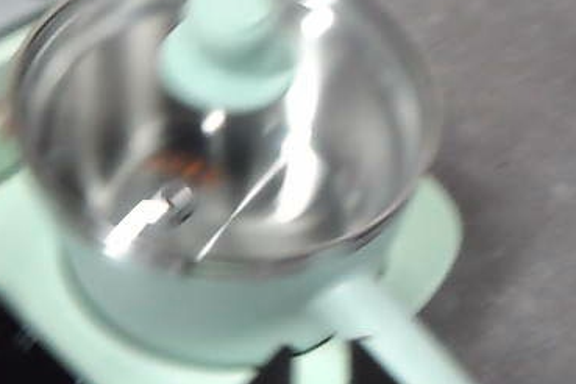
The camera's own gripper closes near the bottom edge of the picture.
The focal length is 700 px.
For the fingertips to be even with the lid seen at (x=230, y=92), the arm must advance thirteen centimetres.
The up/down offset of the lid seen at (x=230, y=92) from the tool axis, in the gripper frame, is two centimetres up.
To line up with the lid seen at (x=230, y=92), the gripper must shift left.
